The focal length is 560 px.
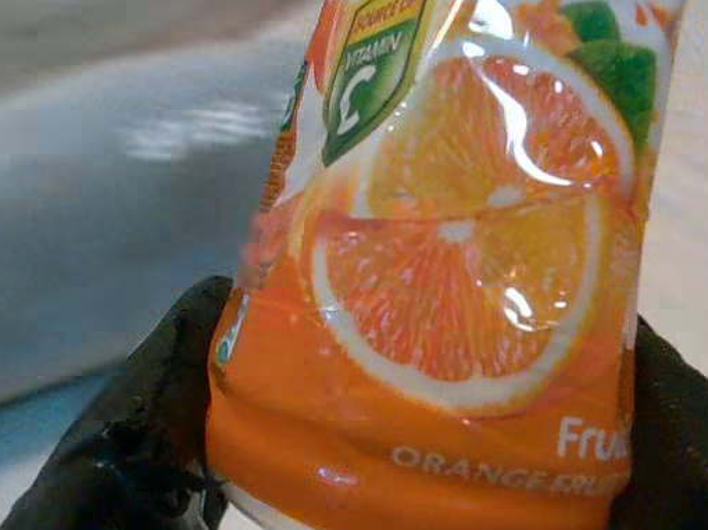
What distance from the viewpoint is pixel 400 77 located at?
0.217 feet

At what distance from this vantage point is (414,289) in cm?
6.2

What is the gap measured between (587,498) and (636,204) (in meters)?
0.033

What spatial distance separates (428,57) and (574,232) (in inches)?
1.02

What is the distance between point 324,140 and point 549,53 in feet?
0.092

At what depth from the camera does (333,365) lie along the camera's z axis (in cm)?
6.1

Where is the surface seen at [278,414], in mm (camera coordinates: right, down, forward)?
(-8, 16, 61)

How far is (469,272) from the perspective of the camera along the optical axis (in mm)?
62

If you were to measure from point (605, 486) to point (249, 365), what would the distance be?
0.137 ft

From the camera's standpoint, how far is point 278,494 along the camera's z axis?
2.45 inches

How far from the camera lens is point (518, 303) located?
0.062 meters

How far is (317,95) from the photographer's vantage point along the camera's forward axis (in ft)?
0.240

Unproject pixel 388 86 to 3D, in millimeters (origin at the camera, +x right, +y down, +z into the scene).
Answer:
(4, -21, 67)

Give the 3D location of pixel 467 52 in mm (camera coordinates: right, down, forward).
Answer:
(13, -24, 65)

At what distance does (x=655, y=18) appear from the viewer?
66 millimetres

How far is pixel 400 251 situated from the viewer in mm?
63
